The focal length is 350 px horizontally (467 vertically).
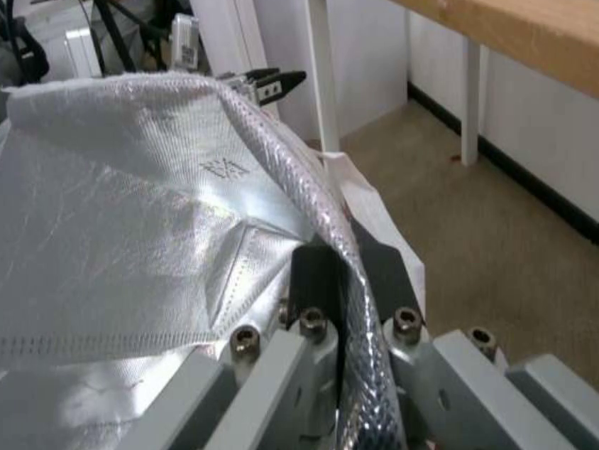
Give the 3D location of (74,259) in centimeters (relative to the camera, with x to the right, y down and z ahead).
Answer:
(-12.2, 1.4, 19.0)

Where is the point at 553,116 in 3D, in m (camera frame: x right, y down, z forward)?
(0.696, -0.224, 0.911)

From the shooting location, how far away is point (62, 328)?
0.628 feet

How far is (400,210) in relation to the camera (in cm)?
117.0

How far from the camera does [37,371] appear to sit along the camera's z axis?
0.19m

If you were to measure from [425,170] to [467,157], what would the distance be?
14.6 cm

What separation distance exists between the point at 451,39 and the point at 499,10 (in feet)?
3.78

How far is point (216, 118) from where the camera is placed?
0.15 metres

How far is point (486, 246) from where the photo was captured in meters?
0.99

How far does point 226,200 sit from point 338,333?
101 millimetres

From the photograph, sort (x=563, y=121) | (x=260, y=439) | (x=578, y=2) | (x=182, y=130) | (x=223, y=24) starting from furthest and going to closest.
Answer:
(x=223, y=24)
(x=563, y=121)
(x=578, y=2)
(x=182, y=130)
(x=260, y=439)

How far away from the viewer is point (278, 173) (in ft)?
0.44

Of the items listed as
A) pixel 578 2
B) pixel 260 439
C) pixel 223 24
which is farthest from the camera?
pixel 223 24

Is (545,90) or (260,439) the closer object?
(260,439)

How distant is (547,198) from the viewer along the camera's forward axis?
100.6 centimetres

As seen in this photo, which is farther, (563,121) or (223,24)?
(223,24)

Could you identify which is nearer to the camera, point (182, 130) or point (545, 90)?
point (182, 130)

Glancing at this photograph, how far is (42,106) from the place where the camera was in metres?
0.16

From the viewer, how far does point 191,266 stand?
0.20m

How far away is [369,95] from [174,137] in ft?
4.68

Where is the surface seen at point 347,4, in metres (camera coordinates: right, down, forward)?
(0.180, -0.620, 1.279)

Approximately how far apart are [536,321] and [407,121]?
82.2cm

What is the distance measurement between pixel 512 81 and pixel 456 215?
0.34 meters
